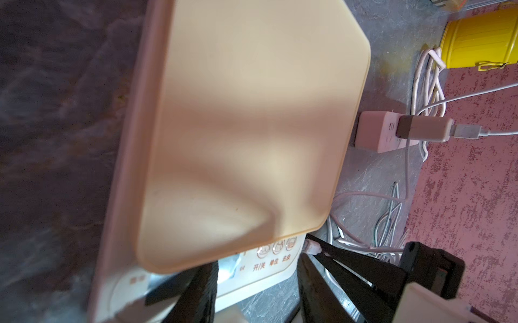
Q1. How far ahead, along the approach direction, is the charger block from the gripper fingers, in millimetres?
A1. 129 millimetres

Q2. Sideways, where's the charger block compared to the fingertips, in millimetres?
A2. Right 134 millimetres

